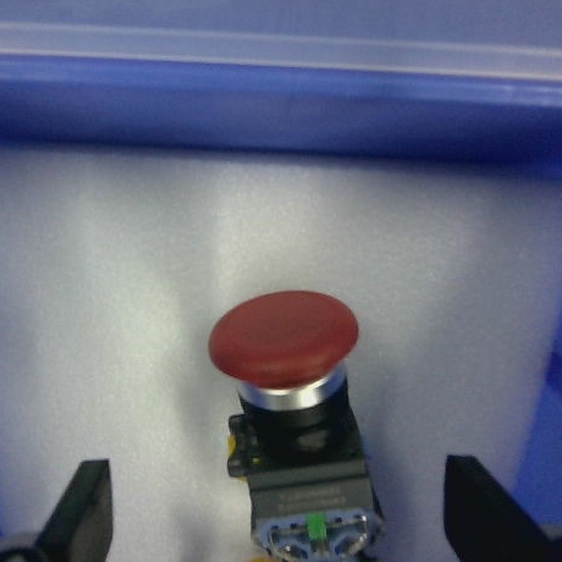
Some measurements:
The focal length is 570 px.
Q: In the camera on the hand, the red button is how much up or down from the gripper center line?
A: Up 4.0 centimeters
